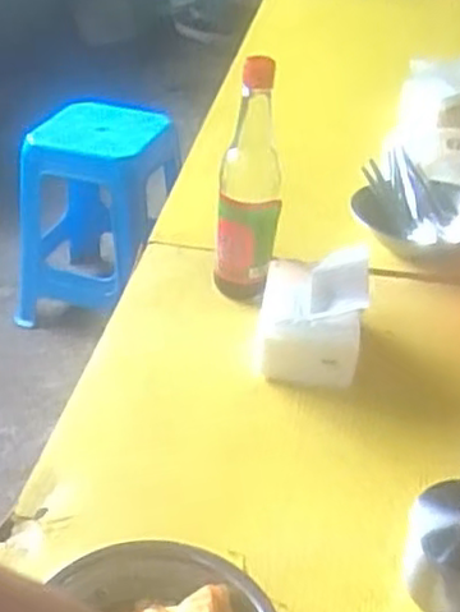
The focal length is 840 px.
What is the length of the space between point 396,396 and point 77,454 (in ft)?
0.989

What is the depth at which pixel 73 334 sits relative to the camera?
6.694 ft

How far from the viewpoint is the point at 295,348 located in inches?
30.76

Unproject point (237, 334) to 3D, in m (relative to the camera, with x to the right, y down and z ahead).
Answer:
(0.007, 0.030, 0.857)

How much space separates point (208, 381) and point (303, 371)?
90 millimetres

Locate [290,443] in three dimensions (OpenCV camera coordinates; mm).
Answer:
(54, 124, 737)

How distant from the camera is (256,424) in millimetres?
758

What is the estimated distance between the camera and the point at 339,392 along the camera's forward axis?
2.573 feet

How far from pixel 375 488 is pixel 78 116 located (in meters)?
1.508

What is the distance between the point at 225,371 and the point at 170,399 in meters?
0.061

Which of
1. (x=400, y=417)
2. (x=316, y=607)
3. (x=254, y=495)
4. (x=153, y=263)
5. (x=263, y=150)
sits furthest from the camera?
(x=153, y=263)

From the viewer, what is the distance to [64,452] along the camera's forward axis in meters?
0.714

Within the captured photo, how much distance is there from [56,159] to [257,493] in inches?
52.61

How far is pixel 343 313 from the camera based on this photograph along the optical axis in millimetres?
784

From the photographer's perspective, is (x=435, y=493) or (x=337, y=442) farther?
(x=337, y=442)

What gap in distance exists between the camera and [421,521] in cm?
58.6

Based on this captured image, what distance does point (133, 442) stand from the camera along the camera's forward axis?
0.738 meters

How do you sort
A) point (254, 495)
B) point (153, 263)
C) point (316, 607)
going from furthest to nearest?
point (153, 263), point (254, 495), point (316, 607)

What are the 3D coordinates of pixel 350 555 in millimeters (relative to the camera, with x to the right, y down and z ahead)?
(95, 195, 638)

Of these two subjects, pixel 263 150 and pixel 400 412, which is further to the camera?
pixel 263 150

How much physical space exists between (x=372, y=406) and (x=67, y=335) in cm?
137.5

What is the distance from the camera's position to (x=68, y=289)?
203.6 cm

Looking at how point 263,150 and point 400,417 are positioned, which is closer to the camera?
point 400,417
